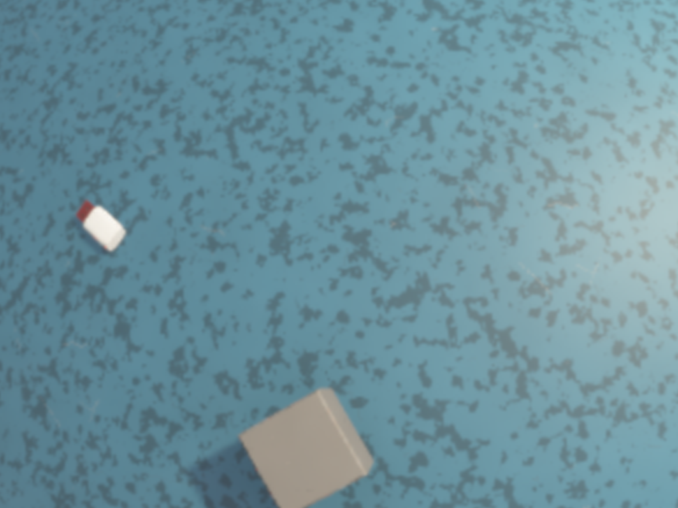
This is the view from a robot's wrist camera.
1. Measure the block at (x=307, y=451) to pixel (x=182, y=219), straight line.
15.7 centimeters.
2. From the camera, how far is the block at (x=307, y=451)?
22.1 centimeters.
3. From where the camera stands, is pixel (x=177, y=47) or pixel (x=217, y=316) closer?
Pixel (x=217, y=316).
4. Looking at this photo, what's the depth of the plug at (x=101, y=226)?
30.2 centimeters.
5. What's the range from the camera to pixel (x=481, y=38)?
31.0 centimeters.
